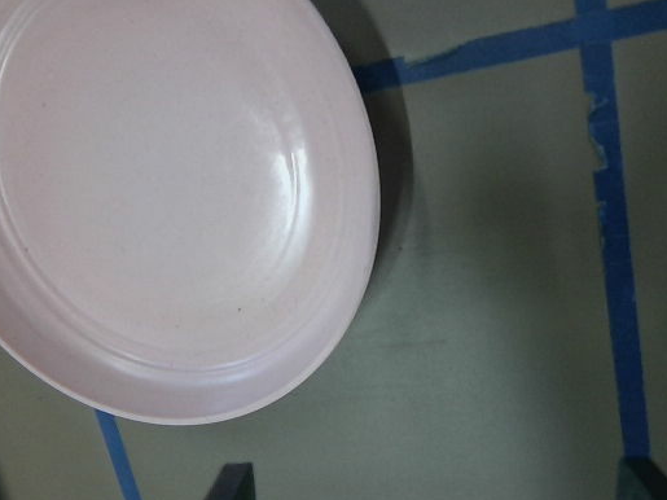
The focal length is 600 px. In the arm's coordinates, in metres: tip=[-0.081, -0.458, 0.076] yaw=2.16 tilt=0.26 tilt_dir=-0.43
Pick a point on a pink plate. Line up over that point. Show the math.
Pink plate: pixel (172, 181)
Going straight down, the gripper lands at: (465, 350)
Error right in the picture ≈ -0.120 m
Error up in the picture ≈ 0.067 m
Picture right, in the arm's axes = (cos(yaw), sin(yaw)) = (cos(2.16), sin(2.16)) = (-0.556, 0.831)
Picture up, in the arm's axes = (-sin(yaw), cos(yaw)) = (-0.831, -0.556)
Move = error right · picture right + error up · picture up = -0.120 · (-0.556, 0.831) + 0.067 · (-0.831, -0.556) = (0.011, -0.137) m
Target = tip + move = (-0.081, -0.458) + (0.011, -0.137) = (-0.070, -0.595) m
Length of the move = √(0.011² + (-0.137)²) = 0.137 m
Lined up before the move (within 0.02 m)? 0.137 ≥ 0.02, so no
